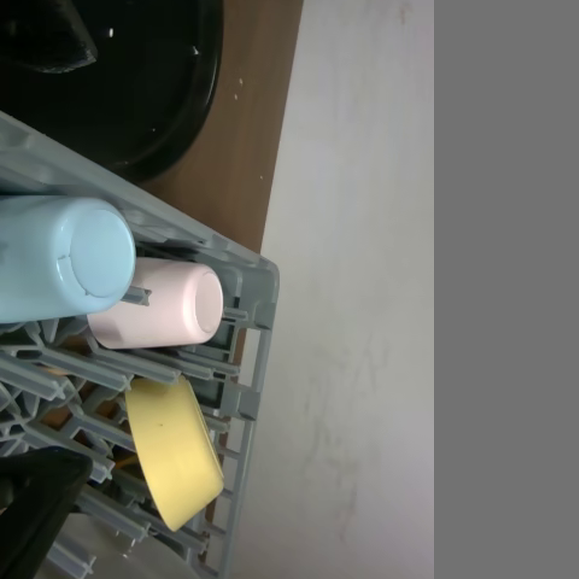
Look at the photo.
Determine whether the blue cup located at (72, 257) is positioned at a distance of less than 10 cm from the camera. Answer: No.
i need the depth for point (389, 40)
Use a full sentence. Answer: The estimated depth of point (389, 40) from the camera is 58.4 cm.
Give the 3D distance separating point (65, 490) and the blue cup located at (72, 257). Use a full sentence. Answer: Point (65, 490) and the blue cup located at (72, 257) are 11.5 cm apart.
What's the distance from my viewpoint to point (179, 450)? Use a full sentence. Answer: Measured from the camera, point (179, 450) is 29.1 cm away.
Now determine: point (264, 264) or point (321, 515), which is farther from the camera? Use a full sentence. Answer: Checking point (264, 264) against point (321, 515), the farther from the camera turns out to be point (321, 515).
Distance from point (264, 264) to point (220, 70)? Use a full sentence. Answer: A string stretched from point (220, 70) to point (264, 264) would measure 25.2 cm.
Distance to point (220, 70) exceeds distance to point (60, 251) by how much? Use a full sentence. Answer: Point (220, 70) sits deeper in the scene than point (60, 251), by 28.1 cm.
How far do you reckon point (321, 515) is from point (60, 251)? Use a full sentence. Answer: The actual distance between point (321, 515) and point (60, 251) is close to 54.3 cm.
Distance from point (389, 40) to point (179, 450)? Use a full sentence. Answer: The segment joining point (179, 450) and point (389, 40) has a length of 66.2 cm.
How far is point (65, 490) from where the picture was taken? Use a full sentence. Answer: Point (65, 490) sits 8.3 cm from the camera.
